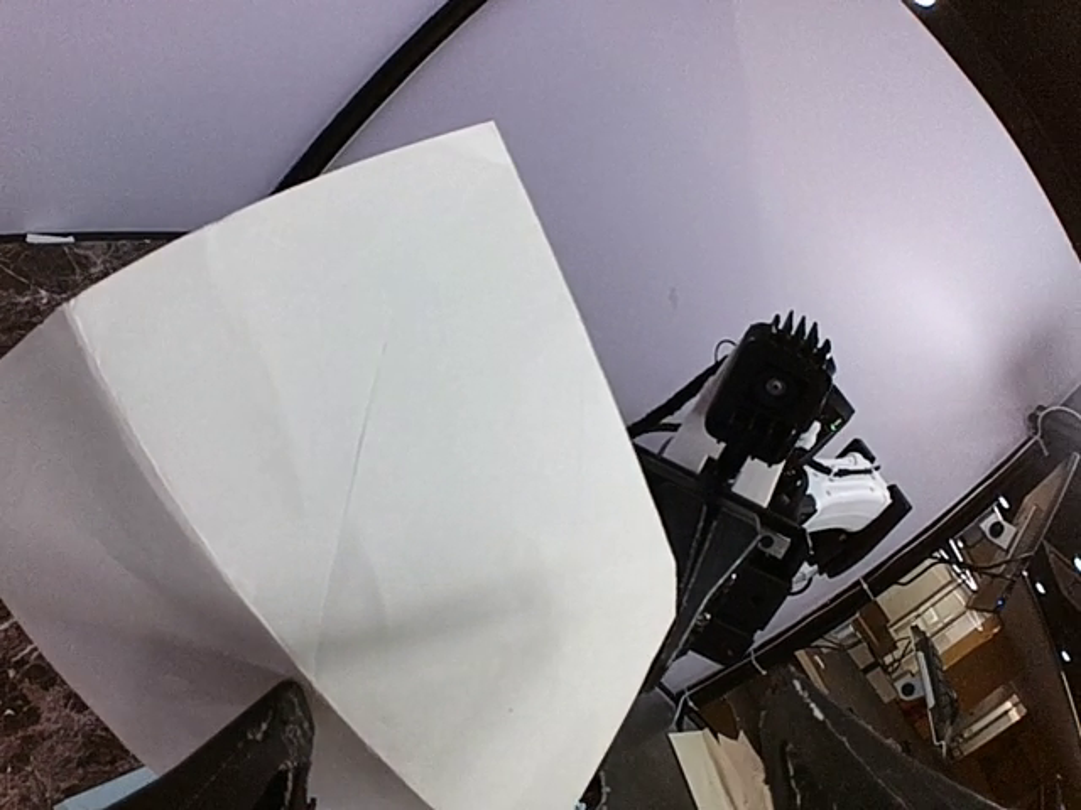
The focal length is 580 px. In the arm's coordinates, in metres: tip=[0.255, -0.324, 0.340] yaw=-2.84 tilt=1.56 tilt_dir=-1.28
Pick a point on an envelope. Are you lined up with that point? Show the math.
Envelope: pixel (316, 448)
Where the gripper would land if it went straight down: (444, 761)
Error right in the image ≈ -0.056 m
Error up in the image ≈ 0.018 m
Image right, in the arm's axes = (cos(yaw), sin(yaw)) = (cos(-2.84), sin(-2.84)) = (-0.955, -0.297)
Image up, in the arm's axes = (-sin(yaw), cos(yaw)) = (0.297, -0.955)
Move = error right × image right + error up × image up = -0.056 × (-0.955, -0.297) + 0.018 × (0.297, -0.955) = (0.059, -0.001) m
Goal = tip + move = (0.255, -0.324) + (0.059, -0.001) = (0.314, -0.325) m
Distance to move = √(0.059² + (-0.001)²) = 0.059 m
Lined up (within 0.02 m)? 0.059 ≥ 0.02, so no
